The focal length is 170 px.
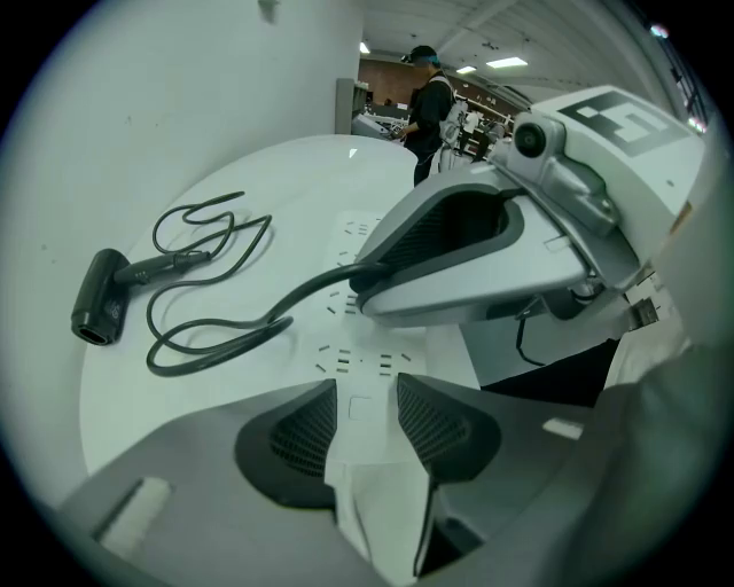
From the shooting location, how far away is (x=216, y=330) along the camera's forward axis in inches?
5.24

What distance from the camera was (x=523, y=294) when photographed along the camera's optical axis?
2.46 inches

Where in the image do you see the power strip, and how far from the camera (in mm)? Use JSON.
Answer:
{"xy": [371, 370], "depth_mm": 122}

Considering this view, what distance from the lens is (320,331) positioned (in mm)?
137

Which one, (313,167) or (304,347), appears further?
(313,167)

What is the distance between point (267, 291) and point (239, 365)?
75 millimetres

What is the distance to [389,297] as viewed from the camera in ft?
0.300

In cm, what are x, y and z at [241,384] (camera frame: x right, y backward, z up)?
(-10.1, -11.3, -7.5)

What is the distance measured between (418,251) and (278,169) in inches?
15.92

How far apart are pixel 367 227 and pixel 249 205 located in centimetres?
20.3

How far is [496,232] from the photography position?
0.339 feet

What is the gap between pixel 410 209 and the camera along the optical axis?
0.352ft

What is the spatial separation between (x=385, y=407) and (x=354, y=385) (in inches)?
1.08

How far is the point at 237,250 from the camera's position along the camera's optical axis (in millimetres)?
186

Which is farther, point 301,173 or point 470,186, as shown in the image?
point 301,173

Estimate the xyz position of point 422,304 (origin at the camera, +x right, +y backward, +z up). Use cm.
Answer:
(2.9, -8.2, -0.6)

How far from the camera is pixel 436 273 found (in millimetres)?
84

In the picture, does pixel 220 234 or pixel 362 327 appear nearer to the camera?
pixel 362 327
